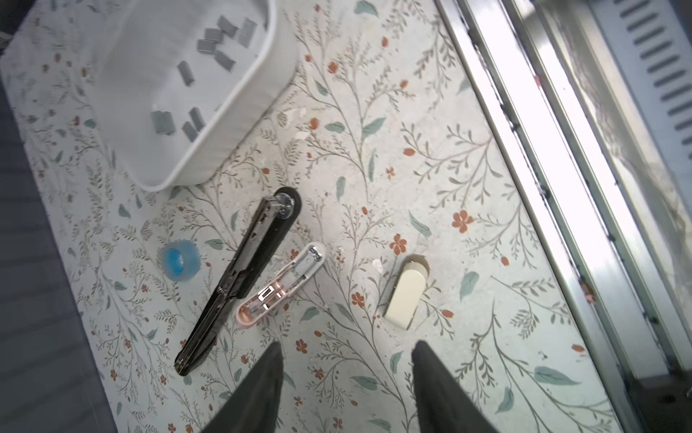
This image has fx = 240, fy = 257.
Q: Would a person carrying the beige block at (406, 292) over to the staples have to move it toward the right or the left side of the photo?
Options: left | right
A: left
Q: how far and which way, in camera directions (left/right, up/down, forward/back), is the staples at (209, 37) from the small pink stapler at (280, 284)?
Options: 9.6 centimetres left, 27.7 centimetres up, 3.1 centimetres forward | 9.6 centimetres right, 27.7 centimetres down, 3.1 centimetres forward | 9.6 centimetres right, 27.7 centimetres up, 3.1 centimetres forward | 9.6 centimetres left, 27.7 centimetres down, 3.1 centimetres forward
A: 9.6 centimetres left, 27.7 centimetres up, 3.1 centimetres forward
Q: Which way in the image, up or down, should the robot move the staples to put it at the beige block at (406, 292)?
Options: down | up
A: down
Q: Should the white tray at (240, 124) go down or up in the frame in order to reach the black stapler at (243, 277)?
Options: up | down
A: down
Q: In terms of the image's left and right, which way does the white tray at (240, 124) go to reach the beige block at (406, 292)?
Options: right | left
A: right
